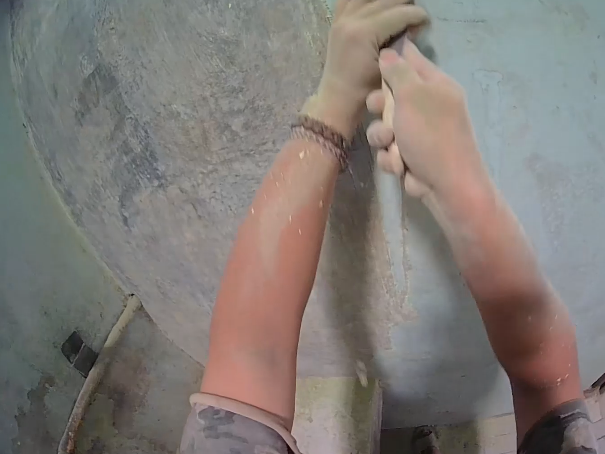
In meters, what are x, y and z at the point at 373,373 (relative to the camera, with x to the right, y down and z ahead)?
(0.178, 0.385, 0.638)

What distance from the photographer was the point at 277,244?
201 mm

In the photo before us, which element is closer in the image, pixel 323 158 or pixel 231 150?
pixel 323 158

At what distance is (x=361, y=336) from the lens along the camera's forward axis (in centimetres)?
54.1

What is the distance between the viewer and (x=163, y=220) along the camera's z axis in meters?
0.448

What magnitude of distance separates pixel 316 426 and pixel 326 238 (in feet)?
1.815

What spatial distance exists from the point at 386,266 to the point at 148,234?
17.36 inches

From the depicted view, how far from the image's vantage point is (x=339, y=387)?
2.204 feet

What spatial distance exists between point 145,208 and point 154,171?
0.296 feet

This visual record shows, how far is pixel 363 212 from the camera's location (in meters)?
0.363

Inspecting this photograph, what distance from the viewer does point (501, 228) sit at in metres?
0.133

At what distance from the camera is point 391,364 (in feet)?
1.966

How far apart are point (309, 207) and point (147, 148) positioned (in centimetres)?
30.9

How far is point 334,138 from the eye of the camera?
0.215 metres

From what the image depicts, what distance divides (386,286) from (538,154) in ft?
1.026

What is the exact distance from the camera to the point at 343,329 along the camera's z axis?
1.746 feet

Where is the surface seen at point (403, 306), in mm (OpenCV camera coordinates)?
(179, 141, 456)

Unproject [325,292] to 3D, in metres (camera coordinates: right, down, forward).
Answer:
(0.040, 0.113, 0.471)

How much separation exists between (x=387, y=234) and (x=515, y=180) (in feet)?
0.640
